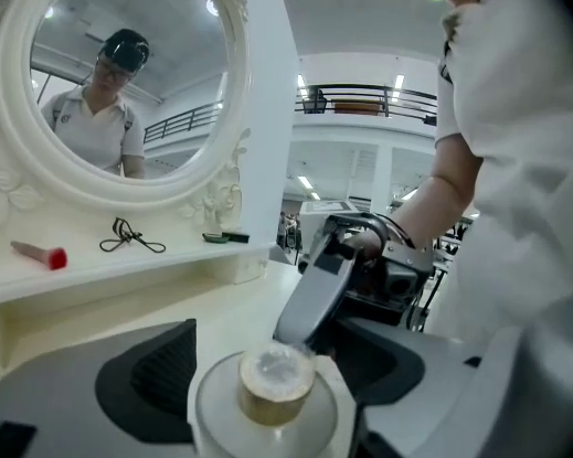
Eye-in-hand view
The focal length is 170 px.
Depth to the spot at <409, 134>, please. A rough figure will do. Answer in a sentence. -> The spot at <409, 134> lies at roughly 7 feet from the camera.
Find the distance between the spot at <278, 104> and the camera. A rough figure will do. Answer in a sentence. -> The distance between the lens and the spot at <278, 104> is 2 feet.
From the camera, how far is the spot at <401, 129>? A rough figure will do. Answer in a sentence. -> Measured from the camera, the spot at <401, 129> is 7 feet away.
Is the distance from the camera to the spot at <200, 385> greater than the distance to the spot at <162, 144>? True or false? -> false
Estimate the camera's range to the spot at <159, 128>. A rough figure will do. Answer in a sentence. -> The spot at <159, 128> has a depth from the camera of 13 feet.
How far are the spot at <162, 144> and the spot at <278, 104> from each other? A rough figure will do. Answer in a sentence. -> As the crow flies, the spot at <162, 144> to the spot at <278, 104> is 17 feet.
